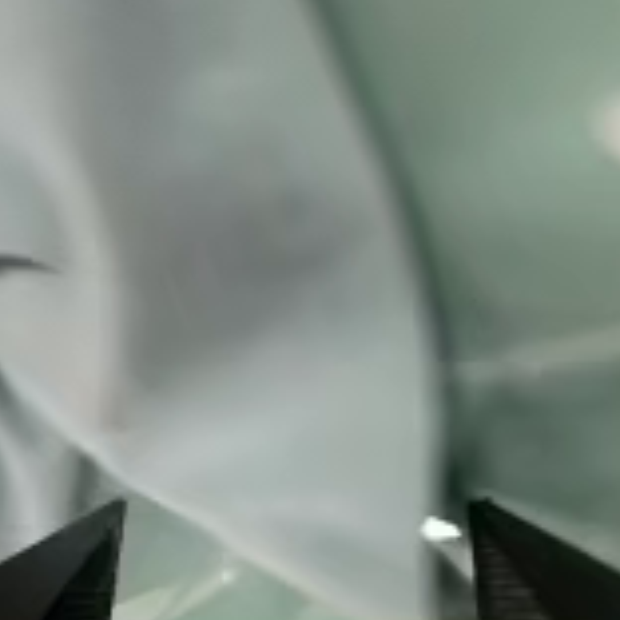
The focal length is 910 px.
the surface at [486, 351] depth (from camera): 16.4 centimeters
the surface at [363, 41] depth from viewpoint: 14.7 centimeters
front-most of the surface at [550, 133], the surface at [590, 482]: The surface at [550, 133]
3D dist the surface at [574, 168] to the surface at [363, 41]: 3.9 centimeters
Euclidean distance the surface at [598, 578] to the surface at [590, 482]: 2.1 centimeters
the surface at [574, 168] distance from lens: 13.8 centimeters
spatial distance the surface at [550, 133] to the surface at [610, 188]: 1.2 centimeters
